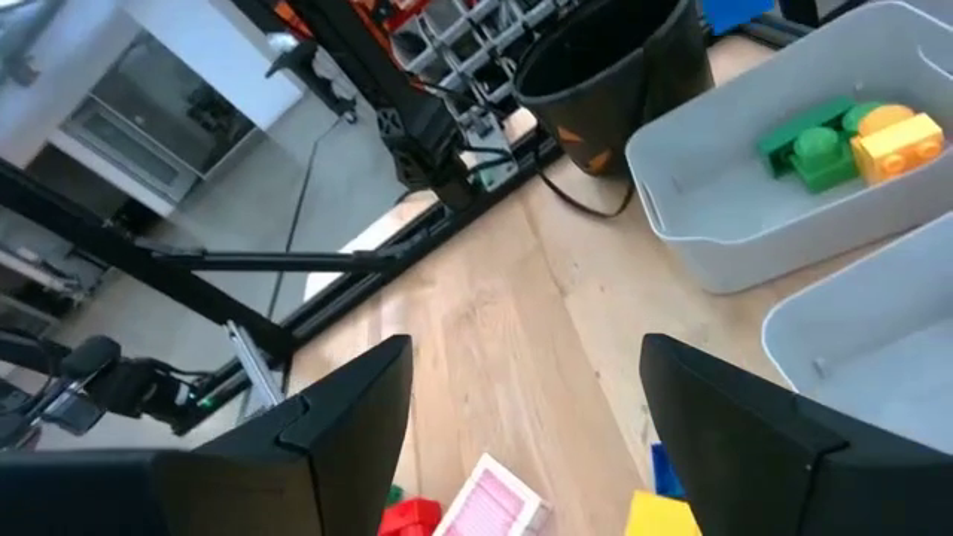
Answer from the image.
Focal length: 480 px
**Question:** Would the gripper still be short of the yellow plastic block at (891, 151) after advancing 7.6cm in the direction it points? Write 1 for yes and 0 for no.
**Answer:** 1

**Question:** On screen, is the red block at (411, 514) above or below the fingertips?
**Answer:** below

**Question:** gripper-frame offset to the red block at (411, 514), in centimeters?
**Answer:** 6.4 left, 25.9 down, 19.2 forward

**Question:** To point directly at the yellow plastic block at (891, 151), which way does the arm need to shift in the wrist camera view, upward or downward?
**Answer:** up

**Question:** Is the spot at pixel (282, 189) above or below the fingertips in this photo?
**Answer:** above

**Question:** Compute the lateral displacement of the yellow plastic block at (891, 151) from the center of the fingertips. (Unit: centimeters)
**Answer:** 22.5 right

